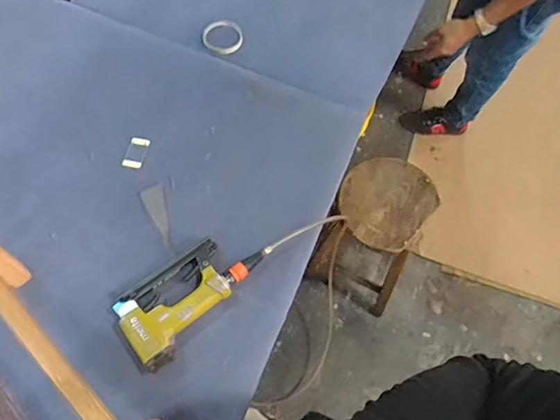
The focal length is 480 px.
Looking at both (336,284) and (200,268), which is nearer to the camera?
(200,268)

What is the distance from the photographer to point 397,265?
134.8cm

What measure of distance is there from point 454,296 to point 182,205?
1204 mm

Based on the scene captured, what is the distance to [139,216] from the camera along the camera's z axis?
0.829 metres

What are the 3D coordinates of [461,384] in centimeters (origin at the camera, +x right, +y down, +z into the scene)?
(13.0, 12.5, 35.5)

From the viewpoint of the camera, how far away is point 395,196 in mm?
1306

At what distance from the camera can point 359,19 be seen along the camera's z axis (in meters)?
1.161

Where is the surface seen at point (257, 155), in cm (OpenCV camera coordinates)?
(-4.3, -10.3, 91.7)

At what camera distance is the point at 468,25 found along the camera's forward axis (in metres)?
1.200

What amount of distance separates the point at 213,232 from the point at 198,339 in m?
0.192

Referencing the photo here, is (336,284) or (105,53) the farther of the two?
(336,284)

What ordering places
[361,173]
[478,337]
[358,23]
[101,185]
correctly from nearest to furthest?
[101,185] < [358,23] < [361,173] < [478,337]

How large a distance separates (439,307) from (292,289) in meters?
1.027

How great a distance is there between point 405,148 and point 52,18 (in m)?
1.479

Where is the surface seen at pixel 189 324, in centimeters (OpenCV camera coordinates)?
(-14.1, 17.8, 74.5)

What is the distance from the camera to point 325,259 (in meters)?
1.580

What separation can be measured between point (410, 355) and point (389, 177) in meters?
0.663

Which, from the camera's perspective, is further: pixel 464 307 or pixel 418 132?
pixel 418 132

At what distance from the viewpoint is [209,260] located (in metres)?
0.798

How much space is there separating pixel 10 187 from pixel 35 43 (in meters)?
0.319

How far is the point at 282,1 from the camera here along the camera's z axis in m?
1.215

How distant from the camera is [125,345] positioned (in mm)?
739

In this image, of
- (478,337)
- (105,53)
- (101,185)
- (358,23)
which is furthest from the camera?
(478,337)
